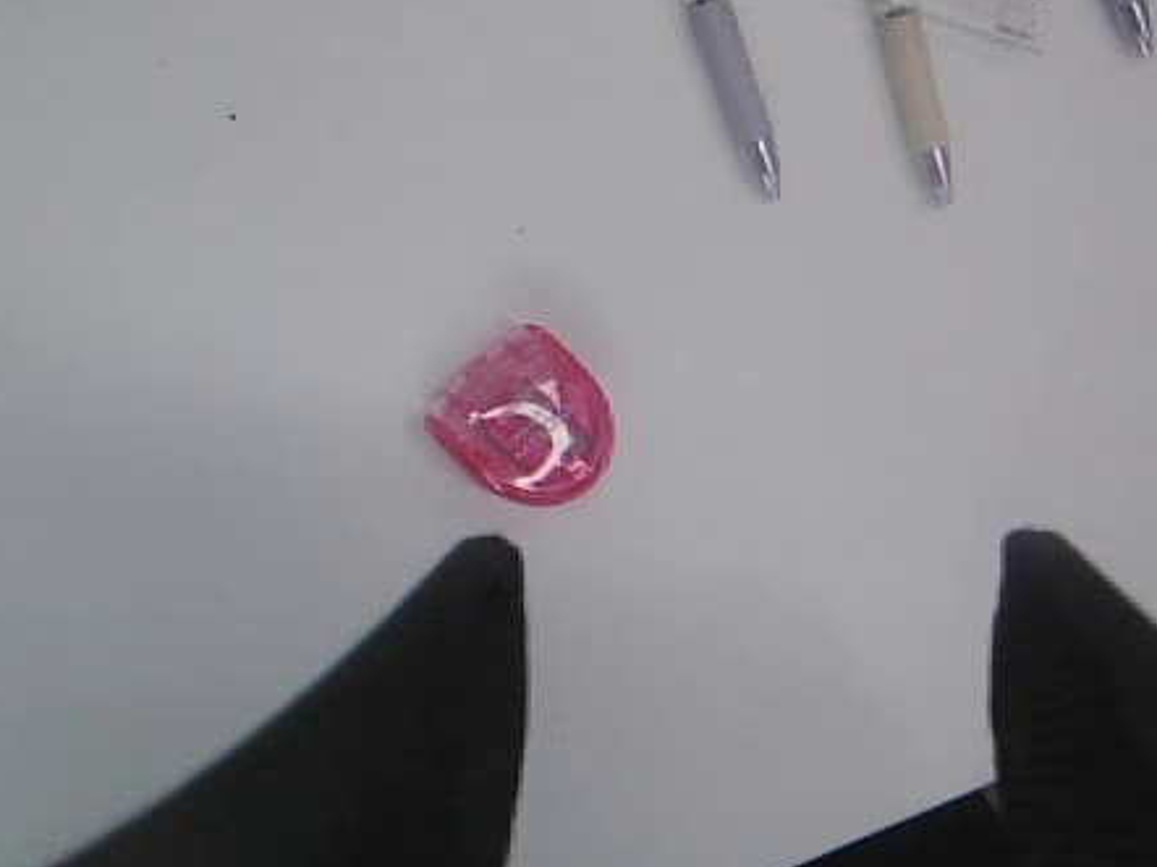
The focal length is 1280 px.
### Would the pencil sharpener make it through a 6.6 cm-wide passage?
Yes

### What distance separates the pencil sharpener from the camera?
30.6 cm, roughly.

